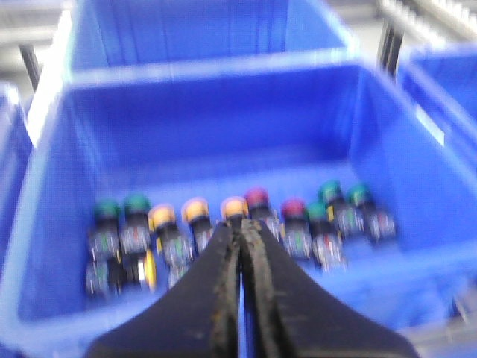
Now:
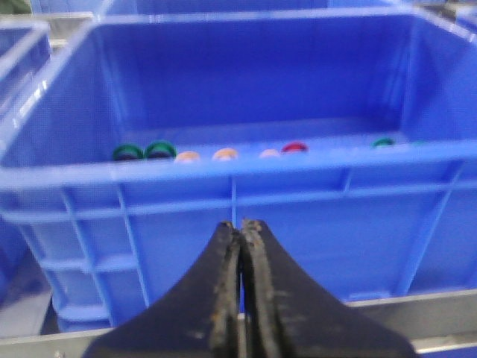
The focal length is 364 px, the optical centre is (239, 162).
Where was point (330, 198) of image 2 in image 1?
hidden
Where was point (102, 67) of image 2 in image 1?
[76, 128]
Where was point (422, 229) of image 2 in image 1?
hidden
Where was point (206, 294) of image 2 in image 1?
on the gripper
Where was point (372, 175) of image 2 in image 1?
hidden
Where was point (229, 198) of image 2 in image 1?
hidden
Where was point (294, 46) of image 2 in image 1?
[254, 95]
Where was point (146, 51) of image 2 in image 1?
[116, 107]
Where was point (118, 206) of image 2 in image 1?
hidden
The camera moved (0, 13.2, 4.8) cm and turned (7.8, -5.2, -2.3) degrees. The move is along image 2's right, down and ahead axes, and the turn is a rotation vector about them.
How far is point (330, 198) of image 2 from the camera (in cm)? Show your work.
Match in image 1: hidden, so can't triangulate
Estimated depth: about 22.8 cm
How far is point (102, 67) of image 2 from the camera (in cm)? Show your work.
Match in image 1: (76, 128)
Lens distortion: small
With the camera's turn undone = (76, 128) rotated by (-7.8, 5.2, 2.3) degrees = (115, 172)
Parallax in y = 172 - 67 = 105 px
Pixels from centre = 172 - 162 = 10 px
Depth = (focal length * move down - pixels from centre * move ahead) / parallax = (364 * 13.2 - 10 * 4.8) / 105 = (4804.8 - 48) / 105 = 4756.8 / 105 = 45.3 cm
